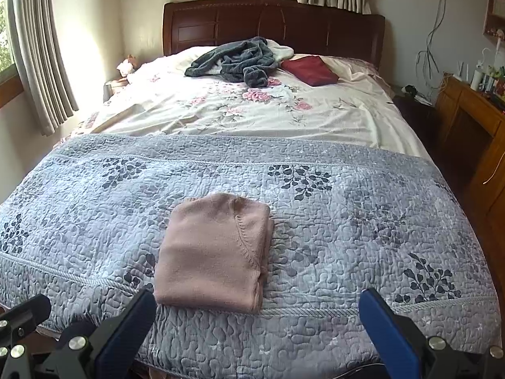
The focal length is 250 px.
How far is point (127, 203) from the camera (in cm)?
64.1
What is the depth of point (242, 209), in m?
0.565
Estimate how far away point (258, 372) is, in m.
0.389
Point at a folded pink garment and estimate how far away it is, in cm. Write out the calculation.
Location: (216, 253)
Opposite edges: (161, 244), (268, 259)
Span in the image = sqrt((268 - 161)^2 + (259 - 244)^2) = 108 px
True span ≈ 22.7 cm
Distance from the camera = focal length * true span / span in the image = 250 * 22.7 / 108 = 52.5 cm
